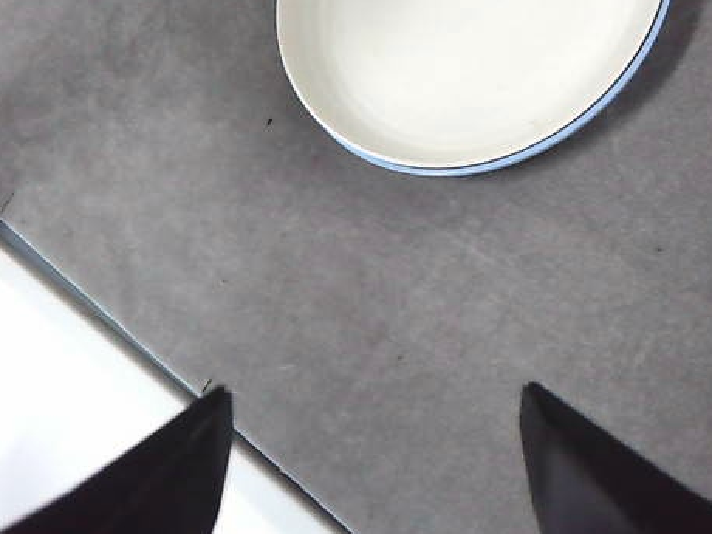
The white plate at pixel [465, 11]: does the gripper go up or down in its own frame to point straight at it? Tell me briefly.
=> Move the gripper up.
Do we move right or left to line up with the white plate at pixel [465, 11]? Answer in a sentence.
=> Relative to the gripper, the white plate at pixel [465, 11] is on the right.
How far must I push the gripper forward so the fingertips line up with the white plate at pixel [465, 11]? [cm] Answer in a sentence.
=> Ignoring sideways offset, the white plate at pixel [465, 11] is ahead of the fingertips along the tool axis by 29.5 centimetres.
